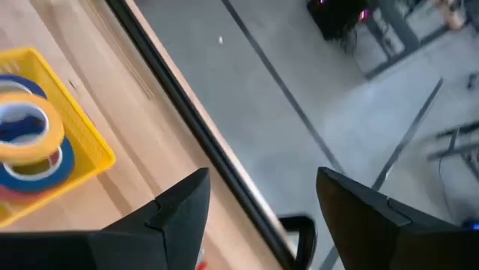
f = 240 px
Question: Could you tell me how far to the left or right the yellow tape roll is from the fingers?
Answer: 19.5 cm left

Question: Give the along-axis distance from the fingertip plane to the yellow tape roll.
Answer: 9.2 cm

Question: Compute the lateral displacement of the yellow basket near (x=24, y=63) from the center of the fingertips.
Answer: 24.5 cm left

